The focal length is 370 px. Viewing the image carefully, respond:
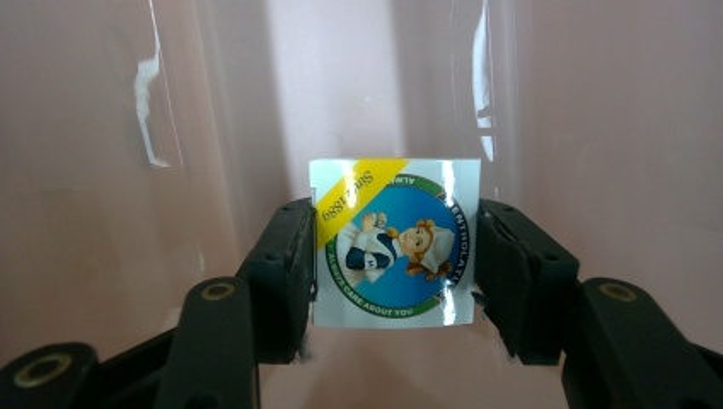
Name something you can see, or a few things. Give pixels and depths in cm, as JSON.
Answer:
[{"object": "small square packet", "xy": [394, 244], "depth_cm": 10.3}]

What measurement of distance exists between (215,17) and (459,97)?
4.58 inches

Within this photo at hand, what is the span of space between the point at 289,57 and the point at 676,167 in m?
0.20

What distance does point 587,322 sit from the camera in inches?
2.55

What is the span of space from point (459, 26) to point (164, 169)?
0.15 m

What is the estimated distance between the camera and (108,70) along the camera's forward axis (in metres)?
0.17

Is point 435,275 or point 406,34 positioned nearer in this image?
point 435,275

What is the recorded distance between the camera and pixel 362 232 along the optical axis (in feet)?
0.34

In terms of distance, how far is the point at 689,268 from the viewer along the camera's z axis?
0.648ft

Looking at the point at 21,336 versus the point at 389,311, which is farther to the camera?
the point at 21,336

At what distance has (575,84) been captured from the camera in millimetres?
177

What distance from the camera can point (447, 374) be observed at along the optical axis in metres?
0.20

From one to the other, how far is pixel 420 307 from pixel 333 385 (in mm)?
117

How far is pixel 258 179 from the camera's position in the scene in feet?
0.58

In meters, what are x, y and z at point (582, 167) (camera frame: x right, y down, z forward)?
(0.111, -0.018, 0.185)

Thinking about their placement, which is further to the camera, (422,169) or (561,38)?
(561,38)

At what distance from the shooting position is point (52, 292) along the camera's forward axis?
0.594 feet

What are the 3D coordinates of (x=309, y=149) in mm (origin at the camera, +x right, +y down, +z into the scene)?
(-24, -26, 176)
